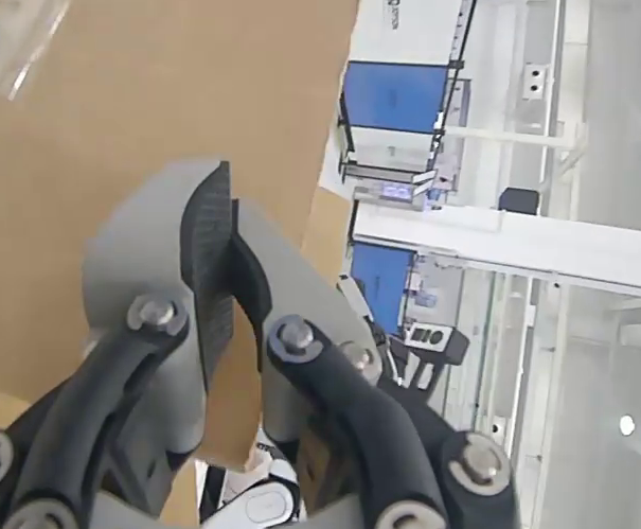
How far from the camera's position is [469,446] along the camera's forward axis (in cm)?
8.2

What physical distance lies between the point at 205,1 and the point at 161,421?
137 mm

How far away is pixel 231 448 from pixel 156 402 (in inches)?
1.85

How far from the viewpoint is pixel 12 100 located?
0.155m

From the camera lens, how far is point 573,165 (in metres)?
5.670

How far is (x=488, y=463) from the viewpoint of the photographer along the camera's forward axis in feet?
0.260

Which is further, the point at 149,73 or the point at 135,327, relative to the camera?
the point at 149,73

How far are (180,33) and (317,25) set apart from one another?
1.79 inches

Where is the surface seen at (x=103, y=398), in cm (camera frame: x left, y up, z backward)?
(3.2, -2.0, -7.4)

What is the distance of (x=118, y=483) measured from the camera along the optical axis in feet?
0.243

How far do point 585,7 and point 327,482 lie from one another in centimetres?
664.4

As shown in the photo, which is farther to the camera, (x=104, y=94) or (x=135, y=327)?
(x=104, y=94)

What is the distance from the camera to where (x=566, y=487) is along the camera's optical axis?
20.554ft

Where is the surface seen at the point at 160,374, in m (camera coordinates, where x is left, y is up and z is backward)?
(0.026, -0.018, -0.083)

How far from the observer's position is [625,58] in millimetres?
5499

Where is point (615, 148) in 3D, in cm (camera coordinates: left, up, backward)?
(-298.4, 118.9, -557.3)

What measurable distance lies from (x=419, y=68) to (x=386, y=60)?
0.263 metres

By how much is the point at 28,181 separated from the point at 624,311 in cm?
693.1

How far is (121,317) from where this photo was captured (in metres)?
0.091

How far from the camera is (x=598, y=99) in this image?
5.548 metres
